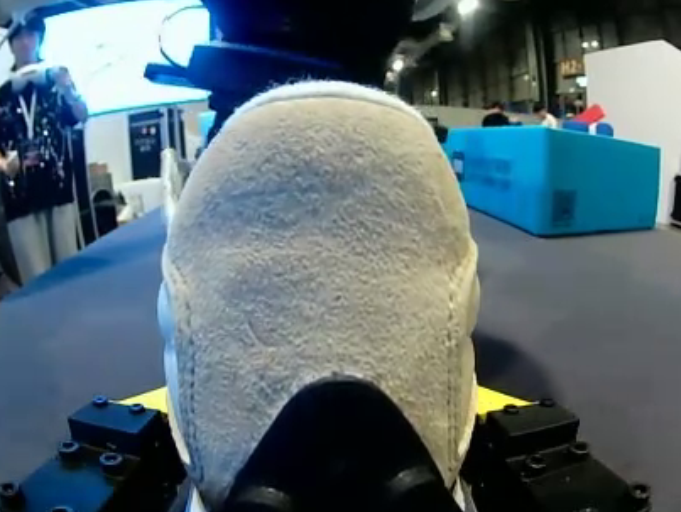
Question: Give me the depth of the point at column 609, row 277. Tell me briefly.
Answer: Depth: 0.27 meters.

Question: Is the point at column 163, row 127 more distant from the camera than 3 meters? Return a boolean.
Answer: True

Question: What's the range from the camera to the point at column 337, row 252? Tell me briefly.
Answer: Looks like 0.06 meters.

